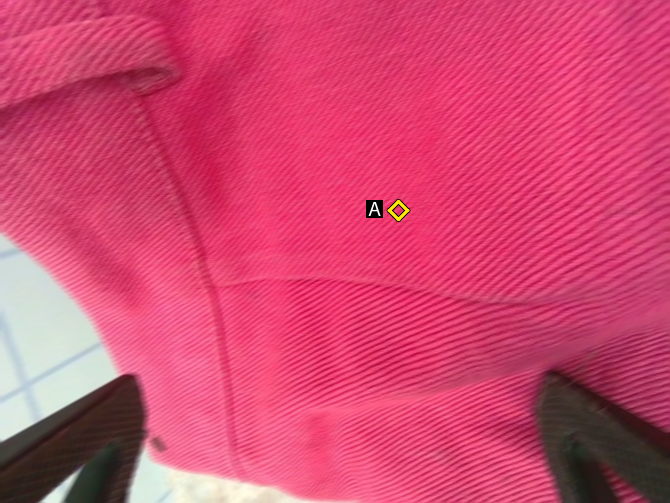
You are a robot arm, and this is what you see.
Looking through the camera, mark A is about 86 millimetres away.
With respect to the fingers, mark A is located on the right.
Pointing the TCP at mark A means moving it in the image up.
